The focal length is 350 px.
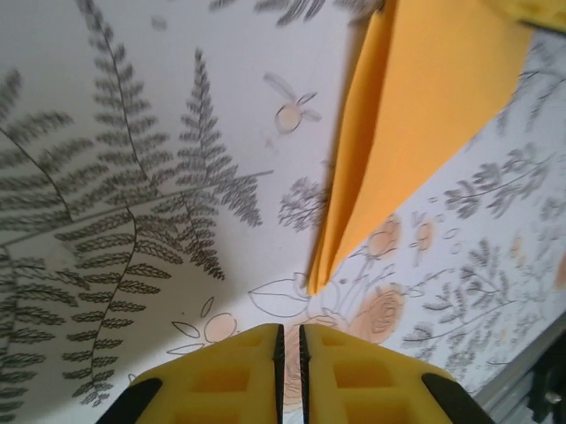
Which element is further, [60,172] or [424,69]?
[424,69]

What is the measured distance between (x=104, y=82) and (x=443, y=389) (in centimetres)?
9.1

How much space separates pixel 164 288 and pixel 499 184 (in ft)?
0.570

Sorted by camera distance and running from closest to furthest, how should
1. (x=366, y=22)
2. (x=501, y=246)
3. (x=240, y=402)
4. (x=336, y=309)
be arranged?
(x=240, y=402) < (x=366, y=22) < (x=336, y=309) < (x=501, y=246)

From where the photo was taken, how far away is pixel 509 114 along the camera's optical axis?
0.555ft

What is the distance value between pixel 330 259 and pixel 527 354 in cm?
25.6

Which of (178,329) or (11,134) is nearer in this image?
(11,134)

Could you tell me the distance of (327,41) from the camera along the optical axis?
10.2cm

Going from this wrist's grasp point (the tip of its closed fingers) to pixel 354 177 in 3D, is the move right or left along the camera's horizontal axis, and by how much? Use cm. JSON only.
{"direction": "right", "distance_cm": 2.2}

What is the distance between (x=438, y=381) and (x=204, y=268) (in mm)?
64

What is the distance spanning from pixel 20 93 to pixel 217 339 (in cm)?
8.1

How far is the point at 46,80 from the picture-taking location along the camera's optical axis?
69 millimetres

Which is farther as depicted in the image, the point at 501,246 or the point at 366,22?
the point at 501,246

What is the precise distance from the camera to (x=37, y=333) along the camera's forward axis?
0.079 meters

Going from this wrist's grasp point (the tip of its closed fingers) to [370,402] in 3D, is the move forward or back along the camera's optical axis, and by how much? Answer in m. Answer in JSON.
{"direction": "back", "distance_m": 0.037}

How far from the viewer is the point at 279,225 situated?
0.109 m

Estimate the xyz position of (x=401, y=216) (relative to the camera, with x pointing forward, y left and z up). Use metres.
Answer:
(0.142, -0.047, -0.002)

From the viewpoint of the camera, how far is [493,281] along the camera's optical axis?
206mm

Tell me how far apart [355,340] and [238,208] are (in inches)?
1.86

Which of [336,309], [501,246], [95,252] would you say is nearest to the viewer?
[95,252]

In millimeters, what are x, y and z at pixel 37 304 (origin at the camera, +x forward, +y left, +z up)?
(77, 56, -21)

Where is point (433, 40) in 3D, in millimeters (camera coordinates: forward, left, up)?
(126, -55, 64)

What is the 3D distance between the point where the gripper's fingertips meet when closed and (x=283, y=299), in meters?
0.024

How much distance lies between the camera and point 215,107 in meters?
0.089

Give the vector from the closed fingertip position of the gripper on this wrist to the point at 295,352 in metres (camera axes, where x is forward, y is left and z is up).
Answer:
(0.034, -0.002, -0.017)

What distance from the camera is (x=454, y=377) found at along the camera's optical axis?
6.2 cm

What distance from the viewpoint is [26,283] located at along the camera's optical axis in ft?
0.248
